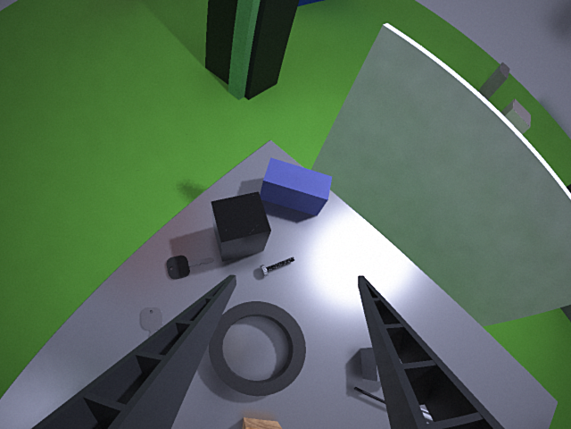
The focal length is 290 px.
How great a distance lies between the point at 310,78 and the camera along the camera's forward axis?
5.708 feet

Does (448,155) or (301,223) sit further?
(448,155)

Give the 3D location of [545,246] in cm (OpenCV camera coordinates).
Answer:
(57.3, 7.2, 46.3)

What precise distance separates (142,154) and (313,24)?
1778mm

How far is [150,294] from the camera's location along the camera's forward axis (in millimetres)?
310

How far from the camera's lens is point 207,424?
259mm

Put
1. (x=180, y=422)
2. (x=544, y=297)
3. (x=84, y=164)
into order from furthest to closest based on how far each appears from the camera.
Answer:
(x=84, y=164) > (x=544, y=297) > (x=180, y=422)

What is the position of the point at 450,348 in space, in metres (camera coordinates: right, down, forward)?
(0.234, 0.195, 0.345)

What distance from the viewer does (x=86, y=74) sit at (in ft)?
4.721

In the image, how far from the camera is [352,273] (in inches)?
14.52

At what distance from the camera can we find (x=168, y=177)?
1261mm

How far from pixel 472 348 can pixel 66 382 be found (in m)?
0.557

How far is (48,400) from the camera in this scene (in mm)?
221

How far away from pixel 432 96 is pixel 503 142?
163mm

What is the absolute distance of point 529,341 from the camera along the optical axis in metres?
1.232

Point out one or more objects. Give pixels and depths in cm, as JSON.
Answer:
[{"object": "bolt", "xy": [275, 266], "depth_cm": 34.5}, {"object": "key", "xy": [183, 265], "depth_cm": 32.9}, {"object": "block", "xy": [240, 225], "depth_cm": 29.4}]

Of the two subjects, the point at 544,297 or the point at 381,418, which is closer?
the point at 381,418

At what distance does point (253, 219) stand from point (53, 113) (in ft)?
5.800
